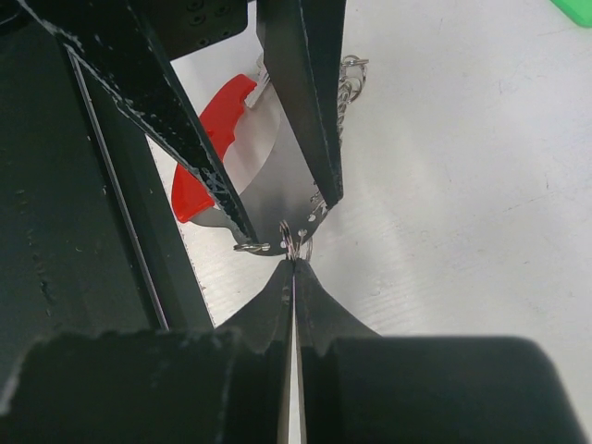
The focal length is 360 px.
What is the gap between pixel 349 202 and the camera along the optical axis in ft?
0.75

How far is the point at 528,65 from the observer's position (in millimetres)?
226

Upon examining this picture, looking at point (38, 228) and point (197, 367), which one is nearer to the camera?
point (197, 367)

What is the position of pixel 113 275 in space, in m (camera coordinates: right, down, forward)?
(-0.121, 0.032, 0.237)

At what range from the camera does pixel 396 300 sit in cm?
22.0

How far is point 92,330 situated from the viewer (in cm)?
23.3

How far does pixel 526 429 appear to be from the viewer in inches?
1.12

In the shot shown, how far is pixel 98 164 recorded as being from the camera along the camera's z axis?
246 mm

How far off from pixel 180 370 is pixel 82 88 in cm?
28.8

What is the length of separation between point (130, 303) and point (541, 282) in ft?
0.84

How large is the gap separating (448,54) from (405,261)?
0.450 feet

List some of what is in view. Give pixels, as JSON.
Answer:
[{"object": "small metal ring", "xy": [294, 246]}, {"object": "red band", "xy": [222, 120]}]

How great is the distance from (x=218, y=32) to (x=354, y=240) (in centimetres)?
13.8

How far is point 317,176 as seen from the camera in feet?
0.45

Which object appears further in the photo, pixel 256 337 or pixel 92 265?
pixel 92 265

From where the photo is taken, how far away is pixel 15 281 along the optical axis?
9.44 inches

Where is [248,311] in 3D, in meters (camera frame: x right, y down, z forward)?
(-0.013, 0.022, 0.093)

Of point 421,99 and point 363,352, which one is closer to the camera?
point 363,352
